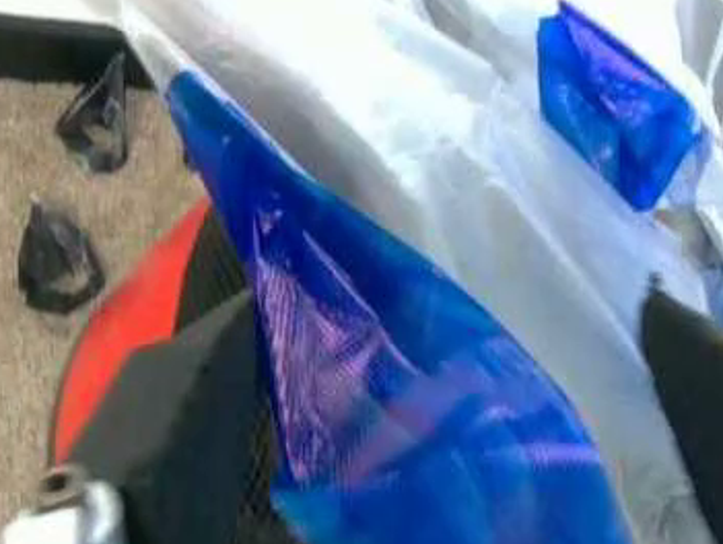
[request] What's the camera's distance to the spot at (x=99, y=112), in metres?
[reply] approximately 0.545 m
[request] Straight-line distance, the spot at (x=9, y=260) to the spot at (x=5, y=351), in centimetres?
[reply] approximately 5.2 cm
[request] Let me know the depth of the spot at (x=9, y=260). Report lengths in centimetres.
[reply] approximately 48.3 cm
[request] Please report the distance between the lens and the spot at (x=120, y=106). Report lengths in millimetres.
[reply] approximately 552 mm
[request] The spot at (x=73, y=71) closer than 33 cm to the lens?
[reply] no
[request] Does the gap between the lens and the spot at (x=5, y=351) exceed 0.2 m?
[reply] yes
